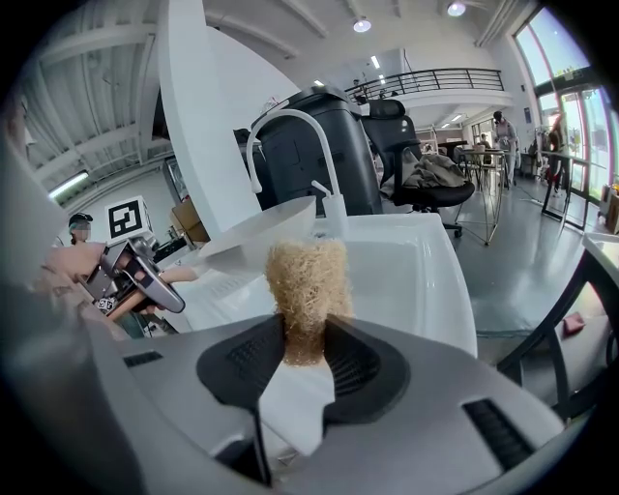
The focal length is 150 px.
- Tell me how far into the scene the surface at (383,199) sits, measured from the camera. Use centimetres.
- 89.7 cm
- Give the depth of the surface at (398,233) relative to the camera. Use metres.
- 0.306 m
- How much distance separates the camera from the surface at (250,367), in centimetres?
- 6.3 cm
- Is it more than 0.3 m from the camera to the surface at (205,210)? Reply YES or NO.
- YES
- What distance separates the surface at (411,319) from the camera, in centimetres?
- 14.6 cm
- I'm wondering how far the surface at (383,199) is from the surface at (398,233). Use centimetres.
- 71.7 cm
